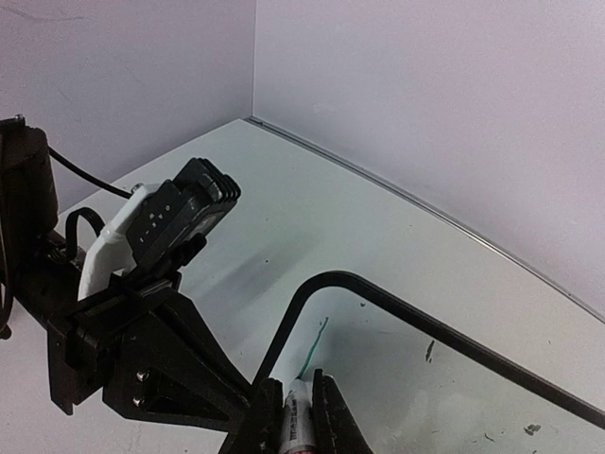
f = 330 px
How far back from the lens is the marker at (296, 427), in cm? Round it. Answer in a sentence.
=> From the lens, the marker at (296, 427) is about 7 centimeters away.
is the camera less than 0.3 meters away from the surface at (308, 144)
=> No
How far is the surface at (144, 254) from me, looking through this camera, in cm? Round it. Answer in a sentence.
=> In camera coordinates, the surface at (144, 254) has a depth of 13 centimeters.
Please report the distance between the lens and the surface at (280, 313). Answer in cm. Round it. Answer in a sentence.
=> From where the picture was taken, the surface at (280, 313) is about 33 centimeters away.
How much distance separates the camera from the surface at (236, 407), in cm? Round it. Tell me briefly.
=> The surface at (236, 407) is at a depth of 14 centimeters.
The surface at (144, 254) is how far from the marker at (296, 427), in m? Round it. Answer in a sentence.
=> The direct distance between the marker at (296, 427) and the surface at (144, 254) works out to 0.10 meters.
